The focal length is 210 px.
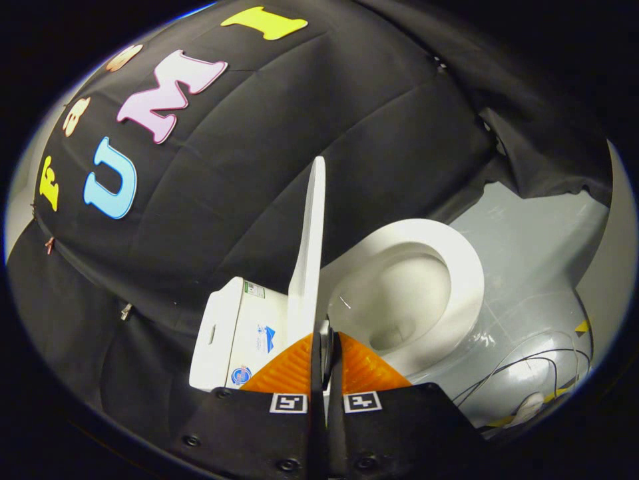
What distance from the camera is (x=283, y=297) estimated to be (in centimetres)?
67.3

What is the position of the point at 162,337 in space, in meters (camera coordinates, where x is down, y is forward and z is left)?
(0.850, 1.140, 1.230)

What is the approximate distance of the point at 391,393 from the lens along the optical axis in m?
0.062

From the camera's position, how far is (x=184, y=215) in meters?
0.705

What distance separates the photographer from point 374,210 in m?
0.855

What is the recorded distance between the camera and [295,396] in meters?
0.066

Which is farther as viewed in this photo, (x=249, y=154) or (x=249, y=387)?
(x=249, y=154)

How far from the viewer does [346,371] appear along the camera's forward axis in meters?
0.091

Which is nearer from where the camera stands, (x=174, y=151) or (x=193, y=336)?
(x=174, y=151)

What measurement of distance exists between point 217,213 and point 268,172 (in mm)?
257

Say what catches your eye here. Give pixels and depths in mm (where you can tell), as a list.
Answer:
- seat ring [466, 281]
- white toilet lid [308, 254]
- bowl [405, 299]
- black cloth wall [266, 167]: 674 mm
- white tank [229, 333]: 435 mm

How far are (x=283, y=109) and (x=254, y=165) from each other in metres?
0.241

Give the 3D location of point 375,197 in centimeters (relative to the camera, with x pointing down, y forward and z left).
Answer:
(-19.6, 81.9, -22.0)

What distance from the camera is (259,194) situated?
72.5 centimetres

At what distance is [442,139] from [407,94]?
10.42 inches

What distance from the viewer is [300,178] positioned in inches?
28.37

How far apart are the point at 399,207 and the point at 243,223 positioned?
0.644 meters
